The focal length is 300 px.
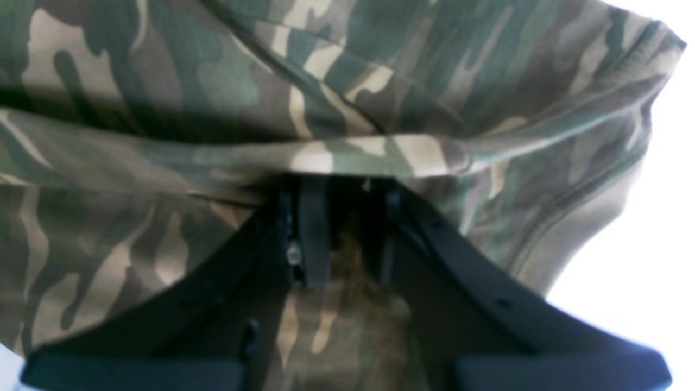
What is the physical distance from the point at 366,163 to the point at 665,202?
15.7 centimetres

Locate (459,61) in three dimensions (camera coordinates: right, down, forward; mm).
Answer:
(40, -49, 107)

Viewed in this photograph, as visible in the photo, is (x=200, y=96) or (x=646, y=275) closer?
(x=200, y=96)

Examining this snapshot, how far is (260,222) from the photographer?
0.085m

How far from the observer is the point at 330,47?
10.4 cm

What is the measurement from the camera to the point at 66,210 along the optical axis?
114 millimetres

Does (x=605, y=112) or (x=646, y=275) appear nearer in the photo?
(x=605, y=112)

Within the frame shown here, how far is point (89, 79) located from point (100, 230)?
5.6cm

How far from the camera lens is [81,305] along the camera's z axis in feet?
0.392

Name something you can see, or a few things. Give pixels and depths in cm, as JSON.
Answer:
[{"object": "T-shirt", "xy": [163, 82], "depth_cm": 10.2}]

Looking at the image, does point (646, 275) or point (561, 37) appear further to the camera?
point (646, 275)

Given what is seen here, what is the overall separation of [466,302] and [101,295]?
13.8 centimetres

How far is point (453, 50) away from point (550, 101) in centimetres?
4.4

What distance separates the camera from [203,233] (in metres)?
0.115

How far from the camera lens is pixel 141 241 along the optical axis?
0.382 ft

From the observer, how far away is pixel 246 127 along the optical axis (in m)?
0.108

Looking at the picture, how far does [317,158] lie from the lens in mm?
94

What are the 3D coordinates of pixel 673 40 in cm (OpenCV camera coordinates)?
(12.1, -5.8, 10.8)
